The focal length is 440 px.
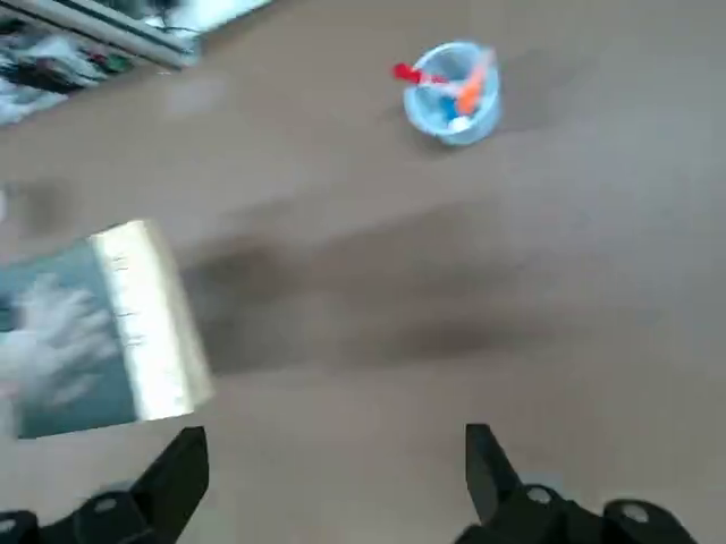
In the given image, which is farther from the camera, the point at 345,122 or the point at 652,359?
the point at 345,122

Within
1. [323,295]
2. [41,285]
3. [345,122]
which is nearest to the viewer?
[41,285]

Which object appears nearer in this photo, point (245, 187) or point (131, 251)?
point (131, 251)

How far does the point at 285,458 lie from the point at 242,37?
0.659 meters

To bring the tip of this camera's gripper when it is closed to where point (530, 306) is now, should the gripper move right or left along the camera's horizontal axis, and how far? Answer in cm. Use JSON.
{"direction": "right", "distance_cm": 21.2}

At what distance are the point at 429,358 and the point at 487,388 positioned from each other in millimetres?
84

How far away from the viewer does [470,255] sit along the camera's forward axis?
557 mm

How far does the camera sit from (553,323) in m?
0.530

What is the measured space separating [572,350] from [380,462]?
1.046 ft

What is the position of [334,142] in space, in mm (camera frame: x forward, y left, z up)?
(610, 42, 183)

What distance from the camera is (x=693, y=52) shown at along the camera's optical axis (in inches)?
17.36

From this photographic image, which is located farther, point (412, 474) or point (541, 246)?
point (412, 474)

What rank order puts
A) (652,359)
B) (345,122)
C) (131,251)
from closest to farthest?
1. (131,251)
2. (652,359)
3. (345,122)

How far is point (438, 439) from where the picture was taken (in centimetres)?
60.8

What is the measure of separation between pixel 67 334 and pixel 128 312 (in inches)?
3.41

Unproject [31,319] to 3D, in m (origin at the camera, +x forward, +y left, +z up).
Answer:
(0.440, 0.337, -0.046)

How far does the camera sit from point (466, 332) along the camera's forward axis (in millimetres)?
572

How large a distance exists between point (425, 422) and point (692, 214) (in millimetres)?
405

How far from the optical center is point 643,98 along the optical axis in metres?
0.462

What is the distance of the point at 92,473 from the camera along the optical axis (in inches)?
36.44

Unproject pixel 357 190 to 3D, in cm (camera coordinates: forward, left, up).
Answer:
(60.6, 0.9, 11.5)

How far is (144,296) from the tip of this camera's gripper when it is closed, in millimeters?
296

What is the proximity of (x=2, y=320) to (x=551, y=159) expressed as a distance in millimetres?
623

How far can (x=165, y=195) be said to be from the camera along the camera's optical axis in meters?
0.745

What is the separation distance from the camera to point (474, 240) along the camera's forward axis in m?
0.552

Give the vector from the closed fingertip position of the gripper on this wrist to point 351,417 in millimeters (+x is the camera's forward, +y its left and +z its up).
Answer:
(502, 12, -161)

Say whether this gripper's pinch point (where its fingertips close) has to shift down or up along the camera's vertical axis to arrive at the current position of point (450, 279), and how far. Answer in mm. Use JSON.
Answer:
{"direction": "up", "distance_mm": 48}
